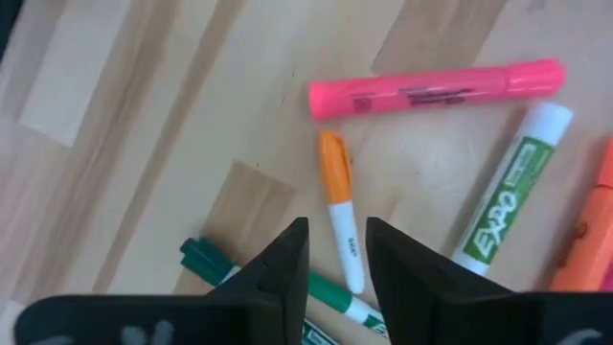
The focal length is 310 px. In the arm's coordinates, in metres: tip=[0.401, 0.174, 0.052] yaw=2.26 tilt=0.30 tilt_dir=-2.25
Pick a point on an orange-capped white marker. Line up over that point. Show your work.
Orange-capped white marker: at (342, 225)
Spot straight below the gripper: (334, 203)
Error right in the image ≈ 0.004 m
Error up in the image ≈ -0.011 m
Image right, in the arm's axes = (cos(yaw), sin(yaw)) = (cos(2.26), sin(2.26)) = (-0.636, 0.772)
Image up, in the arm's axes = (-sin(yaw), cos(yaw)) = (-0.772, -0.636)
Move = error right × image right + error up × image up = 0.004 × (-0.636, 0.772) + (-0.011) × (-0.772, -0.636) = (0.006, 0.010) m
Target = tip + move = (0.401, 0.174) + (0.006, 0.010) = (0.407, 0.184) m
Length of the move = √(0.006² + 0.010²) = 0.012 m
Already lined up (within 0.02 m)? 0.012 < 0.02, so yes
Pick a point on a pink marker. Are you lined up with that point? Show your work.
Pink marker: at (436, 88)
Spot straight below the gripper: (334, 203)
Error right in the image ≈ 0.047 m
Error up in the image ≈ 0.056 m
Image right, in the arm's axes = (cos(yaw), sin(yaw)) = (cos(2.26), sin(2.26)) = (-0.636, 0.772)
Image up, in the arm's axes = (-sin(yaw), cos(yaw)) = (-0.772, -0.636)
Move = error right × image right + error up × image up = 0.047 × (-0.636, 0.772) + 0.056 × (-0.772, -0.636) = (-0.073, 0.001) m
Target = tip + move = (0.401, 0.174) + (-0.073, 0.001) = (0.328, 0.175) m
Length of the move = √((-0.073)² + 0.001²) = 0.073 m
Lined up (within 0.02 m)? 0.073 ≥ 0.02, so no
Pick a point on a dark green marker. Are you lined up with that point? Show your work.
Dark green marker: at (206, 259)
Spot straight below the gripper: (334, 203)
Error right in the image ≈ -0.065 m
Error up in the image ≈ -0.029 m
Image right, in the arm's axes = (cos(yaw), sin(yaw)) = (cos(2.26), sin(2.26)) = (-0.636, 0.772)
Image up, in the arm's axes = (-sin(yaw), cos(yaw)) = (-0.772, -0.636)
Move = error right × image right + error up × image up = -0.065 × (-0.636, 0.772) + (-0.029) × (-0.772, -0.636) = (0.064, -0.032) m
Target = tip + move = (0.401, 0.174) + (0.064, -0.032) = (0.465, 0.142) m
Length of the move = √(0.064² + (-0.032)²) = 0.072 m
Lined up (within 0.02 m)? 0.072 ≥ 0.02, so no
